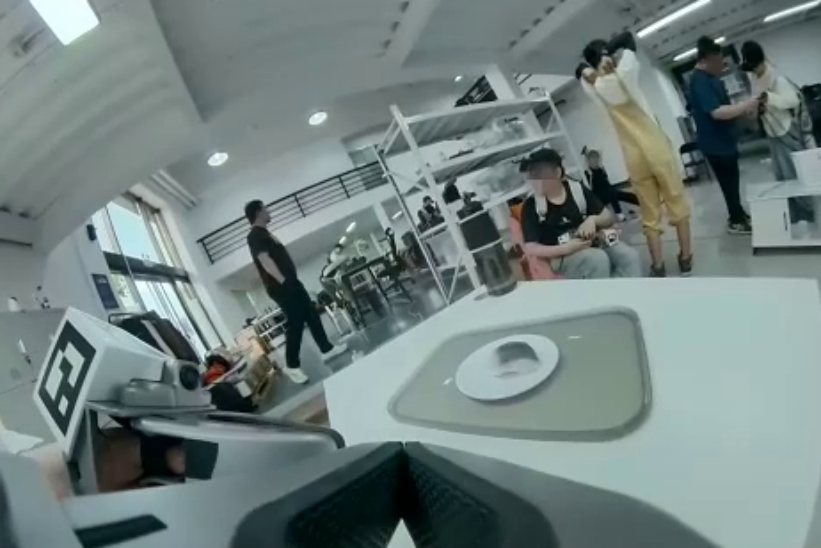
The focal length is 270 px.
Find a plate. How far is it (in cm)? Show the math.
Pixel: (484, 376)
Edges: (458, 384), (559, 351)
Span in pixels = sqrt((559 - 458)^2 + (384 - 351)^2) = 106 px
Actual span: about 15.3 cm
Depth = focal length * actual span / span in pixels = 270 * 15.3 / 106 = 39.0 cm
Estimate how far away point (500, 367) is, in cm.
37.0
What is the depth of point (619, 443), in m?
0.191
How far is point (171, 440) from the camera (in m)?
0.102
